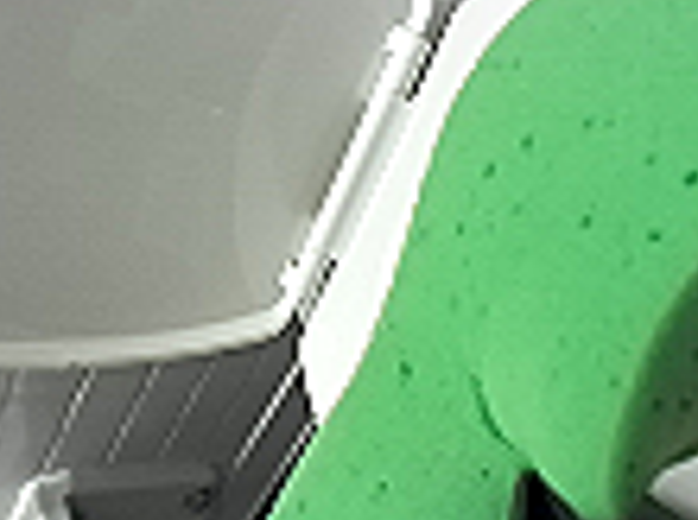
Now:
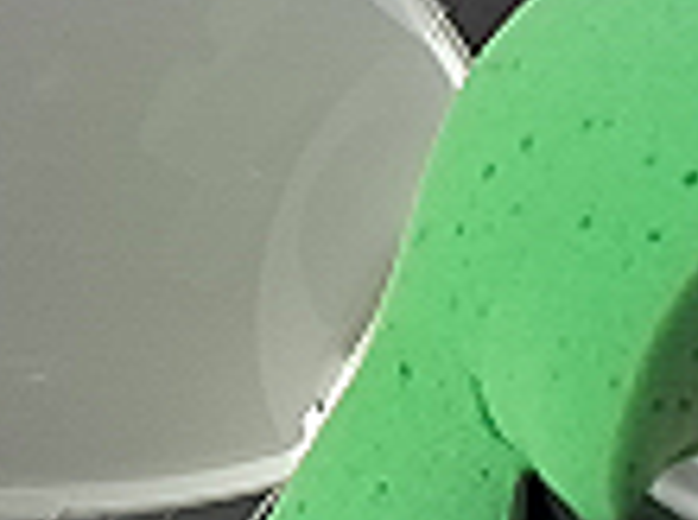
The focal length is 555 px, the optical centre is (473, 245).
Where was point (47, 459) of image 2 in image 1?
[53, 314]
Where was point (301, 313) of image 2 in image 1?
[267, 174]
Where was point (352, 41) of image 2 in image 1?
out of view
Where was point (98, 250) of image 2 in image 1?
[72, 111]
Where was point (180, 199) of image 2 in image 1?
[142, 60]
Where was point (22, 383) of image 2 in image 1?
[20, 241]
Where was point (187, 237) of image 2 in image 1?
[152, 98]
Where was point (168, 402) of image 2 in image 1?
[155, 260]
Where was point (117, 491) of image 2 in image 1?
[120, 343]
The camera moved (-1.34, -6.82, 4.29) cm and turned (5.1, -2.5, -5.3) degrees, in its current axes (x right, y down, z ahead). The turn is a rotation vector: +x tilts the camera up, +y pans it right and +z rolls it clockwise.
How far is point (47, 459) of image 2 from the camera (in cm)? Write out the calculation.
In image 1: (53, 314)
Lens distortion: small
Corrected for the turn = (53, 314) rotated by (-5.1, 2.5, 5.3) degrees = (79, 324)
Shift in y = 324 - 459 = -135 px
Pixels from centre = 324 - 245 = 79 px
Depth = (focal length × move down - pixels from centre × move ahead) / shift = (555 × (-6.82) - 79 × 4.29) / (-135) = (-3785.1 - 338.91) / (-135) = -4124.01 / (-135) = 30.5 cm
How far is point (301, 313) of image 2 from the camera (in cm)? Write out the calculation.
In image 1: (267, 174)
Lens distortion: small
Corrected for the turn = (267, 174) rotated by (-5.1, 2.5, 5.3) degrees = (301, 207)
Shift in y = 207 - 313 = -106 px
Pixels from centre = 207 - 245 = -38 px
Depth = (focal length × move down - pixels from centre × move ahead) / shift = (555 × (-6.82) - (-38) × 4.29) / (-106) = (-3785.1 - (-163.02)) / (-106) = -3622.08 / (-106) = 34.2 cm
